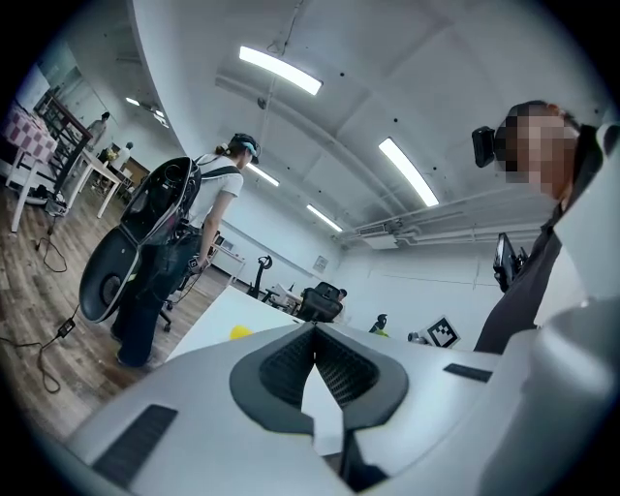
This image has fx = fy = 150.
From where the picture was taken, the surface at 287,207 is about 496.1 cm away.
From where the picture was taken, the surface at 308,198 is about 404.9 cm away.
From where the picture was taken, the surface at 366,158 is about 252.9 cm away.
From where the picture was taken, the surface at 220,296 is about 60.1 cm away.
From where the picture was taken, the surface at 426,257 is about 270.9 cm away.
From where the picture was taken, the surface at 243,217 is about 444.6 cm away.
